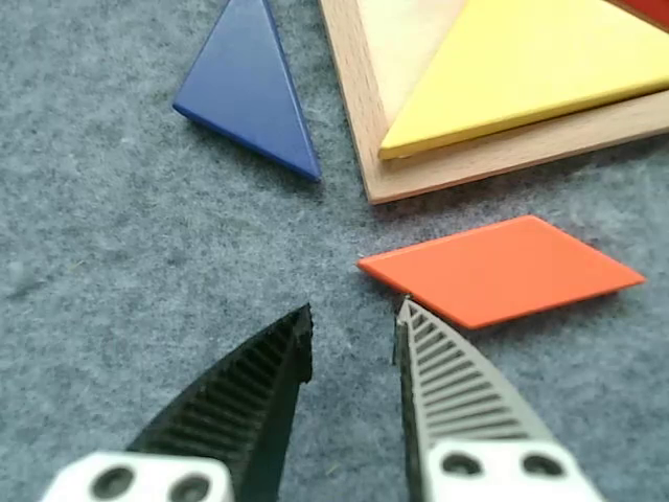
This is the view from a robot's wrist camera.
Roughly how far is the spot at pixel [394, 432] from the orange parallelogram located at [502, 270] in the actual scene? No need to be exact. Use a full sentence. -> distance from the spot at pixel [394, 432] to the orange parallelogram located at [502, 270] is roughly 53 millimetres
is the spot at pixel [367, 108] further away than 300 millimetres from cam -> No.
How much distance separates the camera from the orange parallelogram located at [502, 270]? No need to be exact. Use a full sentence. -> The z-distance from the camera to the orange parallelogram located at [502, 270] is 123 millimetres.
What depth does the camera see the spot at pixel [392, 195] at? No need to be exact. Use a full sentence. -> The estimated depth of the spot at pixel [392, 195] from the camera is 127 millimetres.
